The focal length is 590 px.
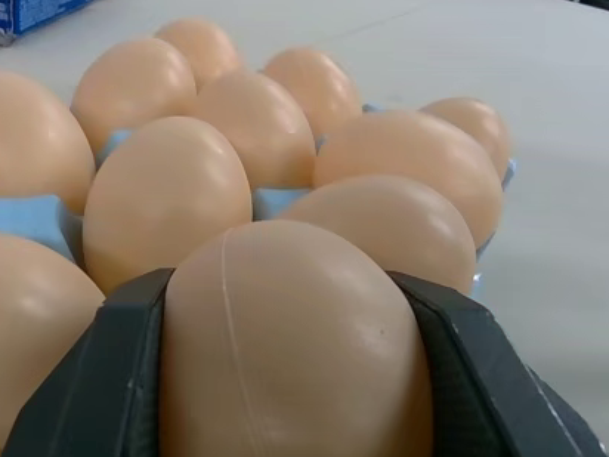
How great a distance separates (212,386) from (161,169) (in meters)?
0.07

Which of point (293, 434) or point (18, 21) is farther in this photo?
point (18, 21)

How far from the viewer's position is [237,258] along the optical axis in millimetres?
83

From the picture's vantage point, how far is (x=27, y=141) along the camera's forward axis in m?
0.14

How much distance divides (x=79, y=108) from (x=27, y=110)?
0.04 metres

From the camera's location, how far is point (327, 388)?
7.2cm

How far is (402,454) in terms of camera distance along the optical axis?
7.5 centimetres

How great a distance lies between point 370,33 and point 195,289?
37.1 cm

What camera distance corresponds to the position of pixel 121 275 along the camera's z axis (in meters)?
0.13

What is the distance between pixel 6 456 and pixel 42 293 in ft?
0.15

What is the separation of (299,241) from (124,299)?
2.7 centimetres

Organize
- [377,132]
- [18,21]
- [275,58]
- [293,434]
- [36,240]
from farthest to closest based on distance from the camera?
1. [18,21]
2. [275,58]
3. [377,132]
4. [36,240]
5. [293,434]

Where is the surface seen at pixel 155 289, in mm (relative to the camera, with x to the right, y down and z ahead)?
(-23, 9, 88)

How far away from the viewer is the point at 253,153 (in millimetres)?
161

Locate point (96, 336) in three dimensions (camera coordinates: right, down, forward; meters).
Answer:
(-0.027, 0.014, 0.074)

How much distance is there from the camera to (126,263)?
0.412ft

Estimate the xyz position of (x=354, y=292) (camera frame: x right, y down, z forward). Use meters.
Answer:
(0.006, 0.009, 0.080)

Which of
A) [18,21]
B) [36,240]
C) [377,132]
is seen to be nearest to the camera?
[36,240]

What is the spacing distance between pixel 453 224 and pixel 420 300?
5.6 centimetres

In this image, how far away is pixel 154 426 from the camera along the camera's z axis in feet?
0.24

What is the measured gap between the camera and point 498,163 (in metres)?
0.20

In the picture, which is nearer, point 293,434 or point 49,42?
point 293,434

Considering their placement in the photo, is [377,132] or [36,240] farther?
[377,132]
